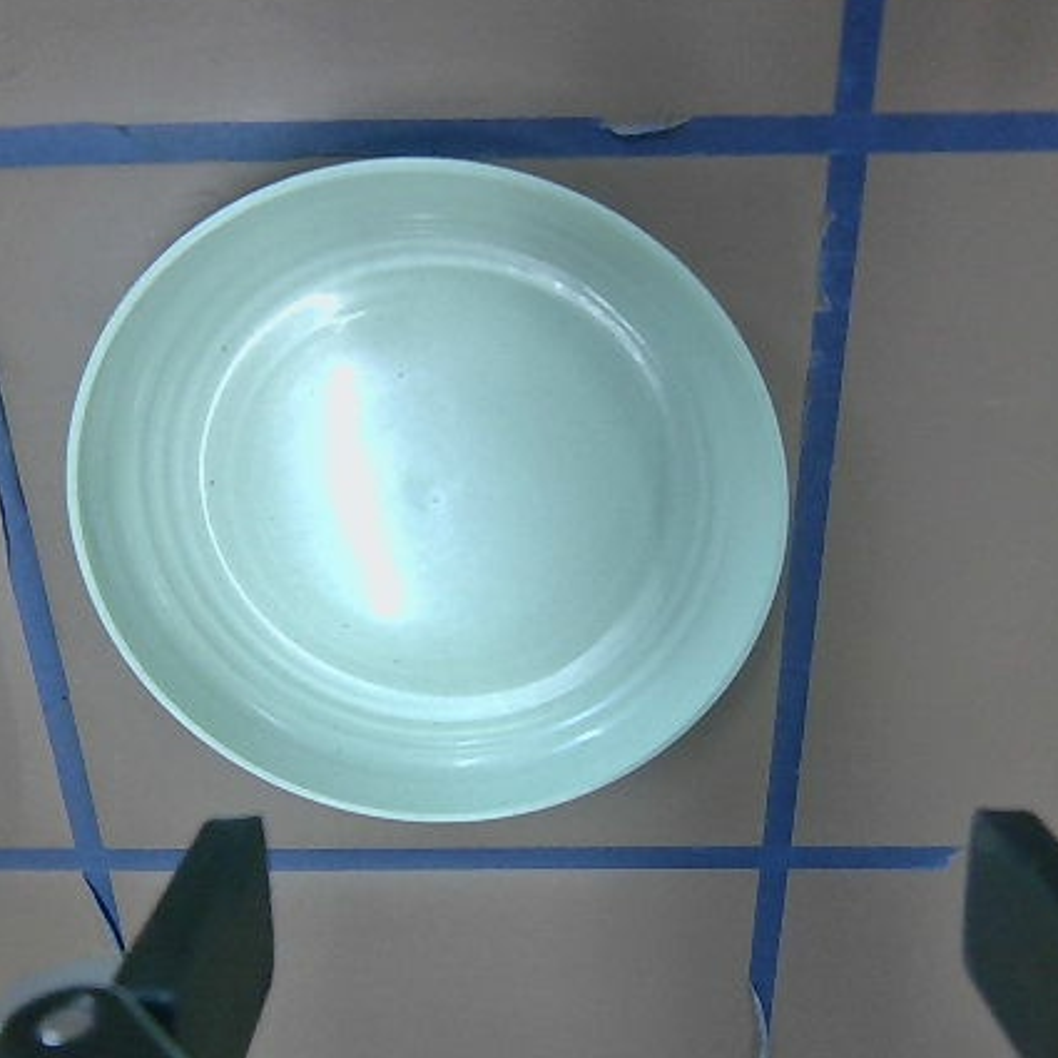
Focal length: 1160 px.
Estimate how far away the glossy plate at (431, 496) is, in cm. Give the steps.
Physical size ≈ 19.2 cm
Edge pixels: (68, 489), (785, 489)
Size in the image = 785 - 68 = 717 px
Depth = focal length × physical size / size in the image = 1160 × 19.2 / 717 = 31.1 cm
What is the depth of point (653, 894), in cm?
40.7
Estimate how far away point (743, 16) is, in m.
0.28
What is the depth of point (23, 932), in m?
0.42
